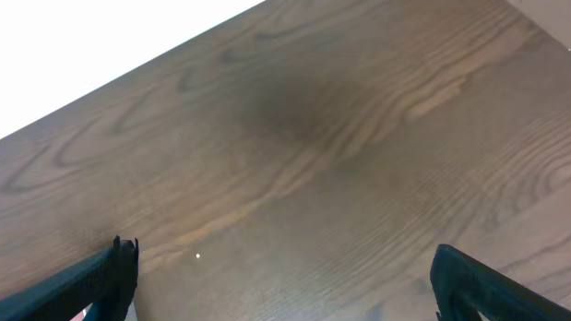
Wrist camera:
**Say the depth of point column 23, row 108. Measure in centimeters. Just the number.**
50.7

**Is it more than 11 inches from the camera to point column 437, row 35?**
yes

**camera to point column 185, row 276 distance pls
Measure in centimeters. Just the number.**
40.9

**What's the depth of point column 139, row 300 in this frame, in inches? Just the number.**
15.9

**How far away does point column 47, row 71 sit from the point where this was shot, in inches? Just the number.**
18.8

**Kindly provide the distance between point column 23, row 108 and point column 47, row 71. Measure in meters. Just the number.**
0.091

